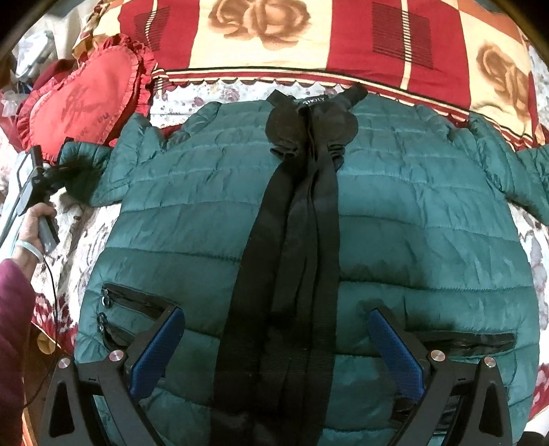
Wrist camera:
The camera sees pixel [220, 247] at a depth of 15.4 cm.
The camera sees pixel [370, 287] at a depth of 11.9 cm.
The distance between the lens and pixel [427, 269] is 11.7 cm.
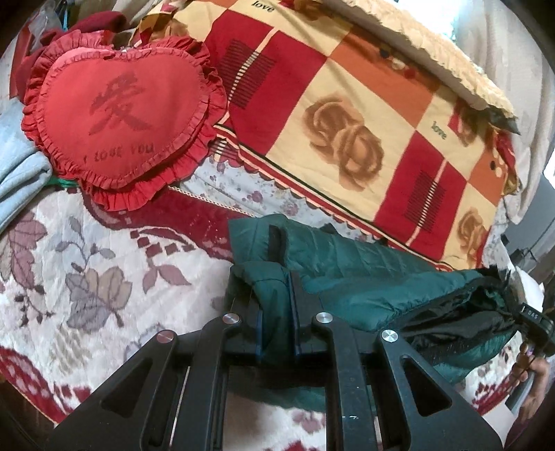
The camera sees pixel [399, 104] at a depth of 37.2 cm.
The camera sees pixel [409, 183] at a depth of 44.0 cm.
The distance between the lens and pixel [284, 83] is 36.7 cm.
